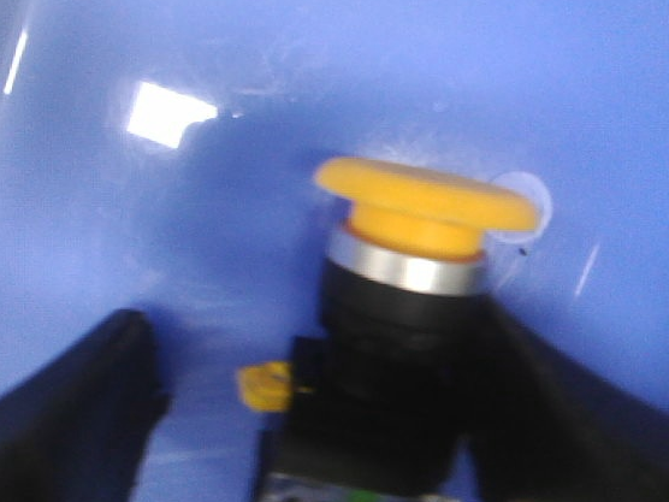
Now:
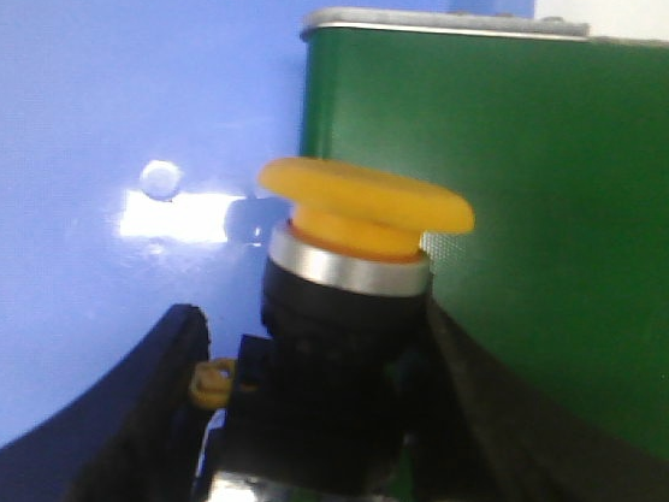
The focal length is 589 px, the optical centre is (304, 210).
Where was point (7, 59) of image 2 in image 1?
out of view
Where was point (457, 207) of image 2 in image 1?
moved
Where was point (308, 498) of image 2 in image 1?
moved
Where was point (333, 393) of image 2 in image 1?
moved
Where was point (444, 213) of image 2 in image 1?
moved
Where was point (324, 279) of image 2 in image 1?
moved
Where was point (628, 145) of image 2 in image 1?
out of view
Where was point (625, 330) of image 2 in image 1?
out of view
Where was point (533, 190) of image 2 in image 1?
out of view
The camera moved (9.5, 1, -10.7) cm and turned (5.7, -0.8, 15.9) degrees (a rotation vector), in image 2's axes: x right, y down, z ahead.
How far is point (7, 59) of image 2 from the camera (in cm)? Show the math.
Same point in image 1: out of view, so can't triangulate
Depth ≈ 23.6 cm
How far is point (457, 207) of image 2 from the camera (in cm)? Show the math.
Same point in image 1: it moved, so can't triangulate
Depth ≈ 10.6 cm
